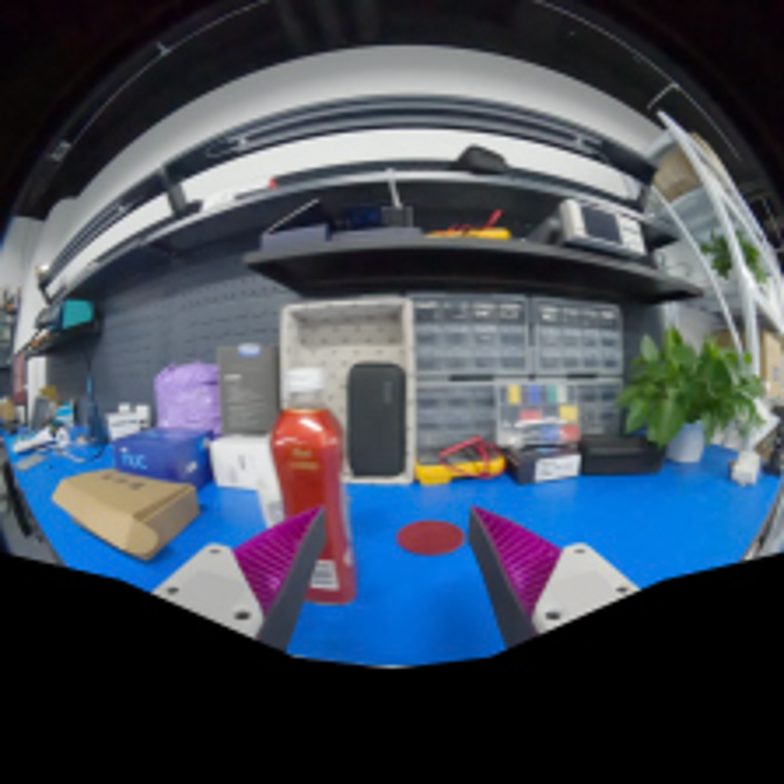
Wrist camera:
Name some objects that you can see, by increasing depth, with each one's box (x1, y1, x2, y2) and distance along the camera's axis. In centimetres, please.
- red ketchup bottle: [273, 368, 357, 606], 22.8 cm
- red round disc: [396, 522, 466, 556], 37.4 cm
- blue NUC box: [112, 427, 214, 490], 41.7 cm
- black case: [581, 434, 665, 476], 50.3 cm
- white box: [210, 434, 284, 528], 52.9 cm
- black case: [346, 364, 406, 476], 56.7 cm
- purple plastic bag: [154, 364, 220, 438], 60.6 cm
- gray box: [217, 343, 280, 434], 61.5 cm
- clear plastic organizer box: [532, 298, 623, 378], 63.3 cm
- clear plastic organizer box: [413, 294, 532, 374], 65.2 cm

